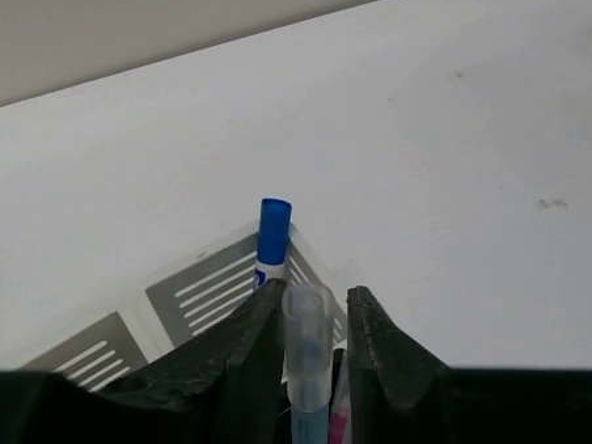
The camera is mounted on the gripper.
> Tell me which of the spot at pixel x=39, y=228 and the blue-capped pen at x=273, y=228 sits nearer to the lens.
the blue-capped pen at x=273, y=228
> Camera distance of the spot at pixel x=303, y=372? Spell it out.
fourteen centimetres
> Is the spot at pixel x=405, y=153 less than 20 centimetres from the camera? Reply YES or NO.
NO
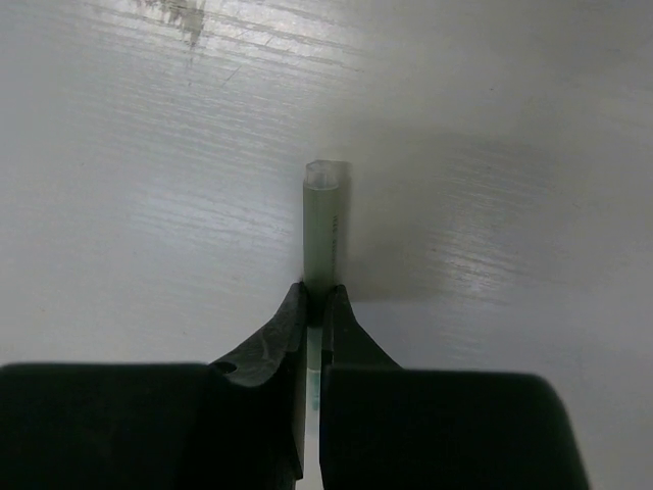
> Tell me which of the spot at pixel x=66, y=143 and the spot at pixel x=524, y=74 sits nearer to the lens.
the spot at pixel x=524, y=74
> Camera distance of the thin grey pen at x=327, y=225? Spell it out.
thirteen centimetres
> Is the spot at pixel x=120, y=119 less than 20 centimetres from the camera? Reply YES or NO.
YES
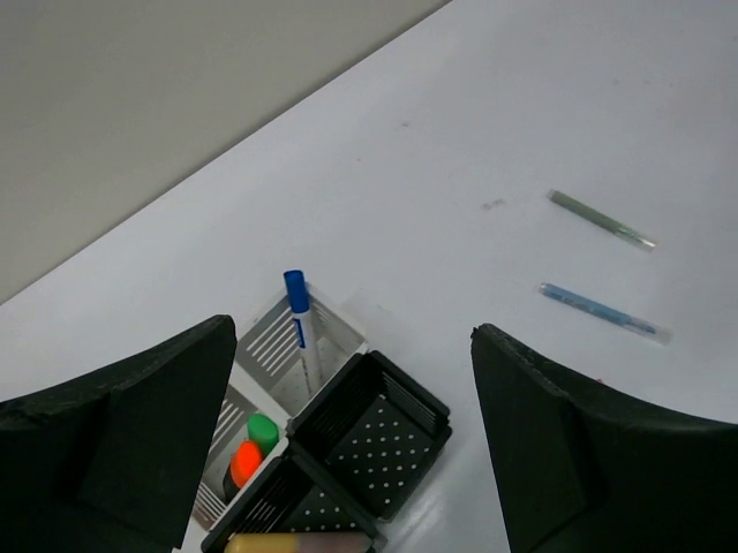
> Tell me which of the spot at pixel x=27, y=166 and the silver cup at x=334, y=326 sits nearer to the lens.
the silver cup at x=334, y=326
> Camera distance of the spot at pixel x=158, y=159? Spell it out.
fifty-four centimetres
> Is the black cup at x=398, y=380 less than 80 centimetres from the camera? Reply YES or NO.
YES
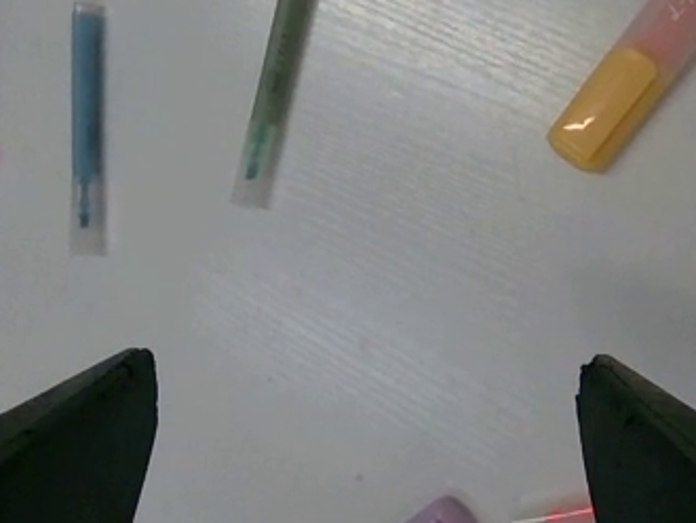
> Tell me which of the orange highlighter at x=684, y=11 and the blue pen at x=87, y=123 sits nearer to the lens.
the orange highlighter
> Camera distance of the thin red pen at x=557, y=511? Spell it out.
thirty-three centimetres
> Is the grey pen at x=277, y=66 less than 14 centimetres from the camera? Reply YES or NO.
NO
